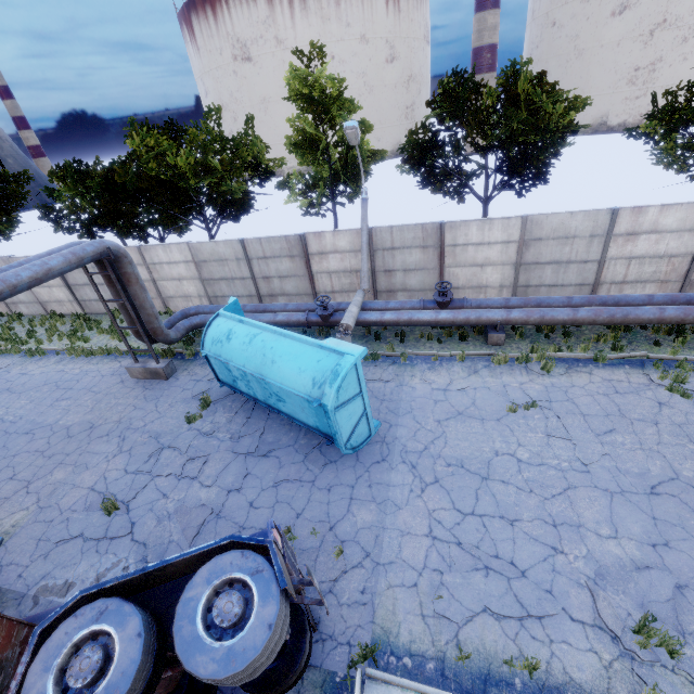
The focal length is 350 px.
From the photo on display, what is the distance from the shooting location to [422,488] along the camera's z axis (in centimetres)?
815

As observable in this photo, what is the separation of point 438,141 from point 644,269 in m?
9.47

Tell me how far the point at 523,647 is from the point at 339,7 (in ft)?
274

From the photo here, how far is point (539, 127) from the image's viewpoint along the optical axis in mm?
14062

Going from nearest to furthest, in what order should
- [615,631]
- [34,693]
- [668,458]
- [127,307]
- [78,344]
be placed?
1. [34,693]
2. [615,631]
3. [668,458]
4. [127,307]
5. [78,344]

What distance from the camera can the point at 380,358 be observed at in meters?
12.8

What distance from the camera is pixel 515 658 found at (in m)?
5.46

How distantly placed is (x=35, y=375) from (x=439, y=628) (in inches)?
714

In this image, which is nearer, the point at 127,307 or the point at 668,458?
the point at 668,458

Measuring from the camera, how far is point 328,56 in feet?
206

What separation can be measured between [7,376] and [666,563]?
22.9m

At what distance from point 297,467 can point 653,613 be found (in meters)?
7.28

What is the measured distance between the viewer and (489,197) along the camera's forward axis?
17.7 m

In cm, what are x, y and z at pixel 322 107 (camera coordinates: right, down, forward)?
(-120, -1171, 1700)

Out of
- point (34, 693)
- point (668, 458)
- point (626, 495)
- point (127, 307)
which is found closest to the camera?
point (34, 693)

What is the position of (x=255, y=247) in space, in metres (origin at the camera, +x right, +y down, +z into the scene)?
(-4.13, -4.48, 15.66)

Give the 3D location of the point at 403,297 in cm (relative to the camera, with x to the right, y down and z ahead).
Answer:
(256, -222, 1560)

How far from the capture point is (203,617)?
4.16 meters

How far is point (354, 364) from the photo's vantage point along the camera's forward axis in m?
8.04

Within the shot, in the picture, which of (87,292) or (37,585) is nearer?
(37,585)

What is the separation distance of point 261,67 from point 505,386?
256 ft

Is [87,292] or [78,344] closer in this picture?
[78,344]

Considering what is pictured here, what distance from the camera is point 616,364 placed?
10.9 m
